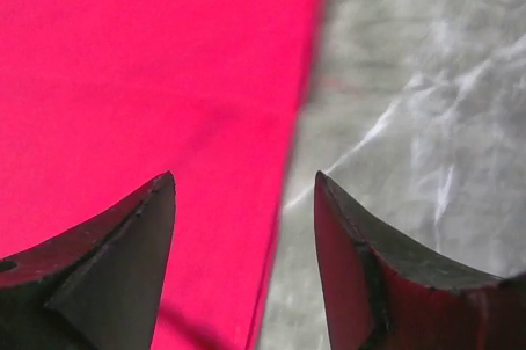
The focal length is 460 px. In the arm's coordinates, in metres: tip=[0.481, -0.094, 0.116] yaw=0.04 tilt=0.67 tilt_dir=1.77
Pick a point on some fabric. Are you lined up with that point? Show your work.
Fabric: pixel (67, 60)
Where the gripper would land if it went straight down: (273, 124)
Error right in the image ≈ -0.112 m
Error up in the image ≈ 0.033 m
Image right, in the arm's axes = (cos(yaw), sin(yaw)) = (cos(0.04), sin(0.04)) = (0.999, 0.040)
Image up, in the arm's axes = (-sin(yaw), cos(yaw)) = (-0.040, 0.999)
Move = error right × image right + error up × image up = -0.112 × (0.999, 0.040) + 0.033 × (-0.040, 0.999) = (-0.113, 0.028) m
New position = tip + move = (0.481, -0.094) + (-0.113, 0.028) = (0.368, -0.066) m
Length of the move = √((-0.113)² + 0.028²) = 0.116 m
Lined up (within 0.02 m)? 0.116 ≥ 0.02, so no
